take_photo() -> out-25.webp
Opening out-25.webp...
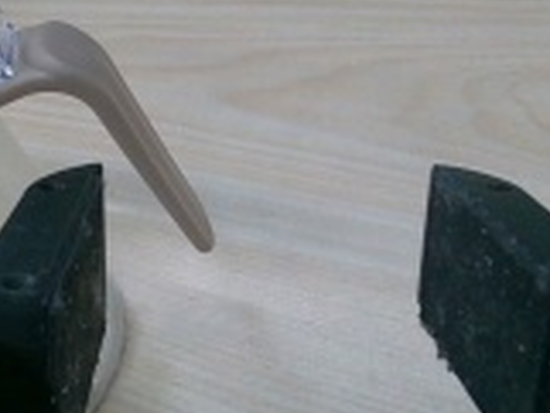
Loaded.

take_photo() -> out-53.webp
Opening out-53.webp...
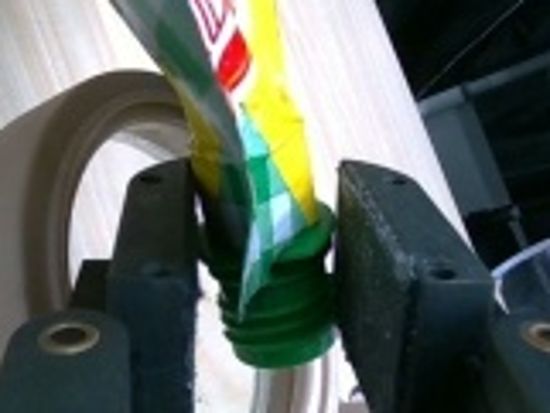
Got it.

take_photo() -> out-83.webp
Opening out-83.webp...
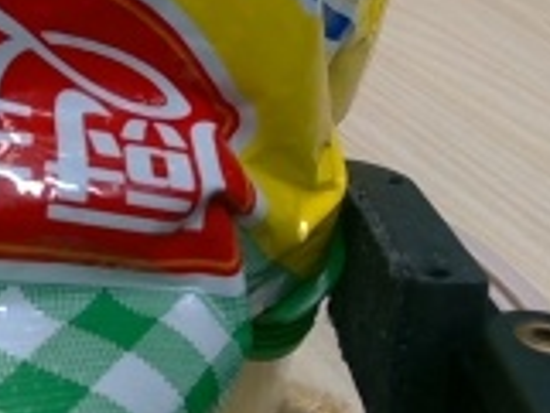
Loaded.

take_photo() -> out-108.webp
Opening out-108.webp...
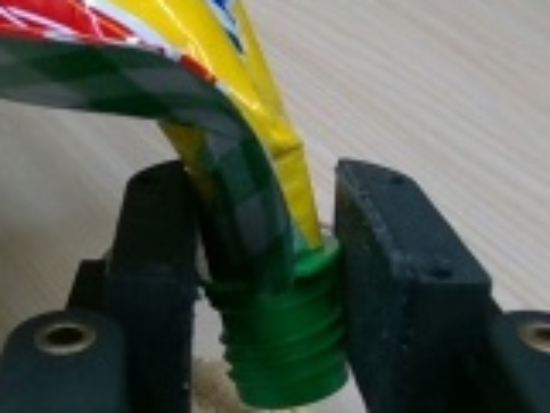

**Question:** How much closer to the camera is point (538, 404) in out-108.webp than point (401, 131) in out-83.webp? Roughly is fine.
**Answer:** 237 millimetres

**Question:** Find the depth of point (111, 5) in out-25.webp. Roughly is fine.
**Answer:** 304 millimetres

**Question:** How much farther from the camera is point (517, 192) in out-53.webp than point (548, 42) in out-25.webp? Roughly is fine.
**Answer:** 1783 millimetres

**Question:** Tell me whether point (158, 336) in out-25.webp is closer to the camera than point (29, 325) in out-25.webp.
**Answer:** No

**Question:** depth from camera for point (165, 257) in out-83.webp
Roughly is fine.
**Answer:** 69 millimetres

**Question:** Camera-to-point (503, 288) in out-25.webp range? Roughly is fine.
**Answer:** 85 millimetres

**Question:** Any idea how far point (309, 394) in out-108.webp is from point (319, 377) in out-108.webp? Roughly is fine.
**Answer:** 3 millimetres

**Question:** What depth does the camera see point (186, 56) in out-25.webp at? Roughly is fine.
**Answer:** 269 millimetres

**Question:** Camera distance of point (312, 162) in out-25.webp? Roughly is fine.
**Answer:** 221 millimetres

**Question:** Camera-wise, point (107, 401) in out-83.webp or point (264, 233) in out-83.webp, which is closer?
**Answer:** Point (107, 401) in out-83.webp

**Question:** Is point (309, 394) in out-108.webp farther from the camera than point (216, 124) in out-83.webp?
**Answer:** Yes

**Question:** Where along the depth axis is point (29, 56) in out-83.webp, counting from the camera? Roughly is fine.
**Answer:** 63 millimetres

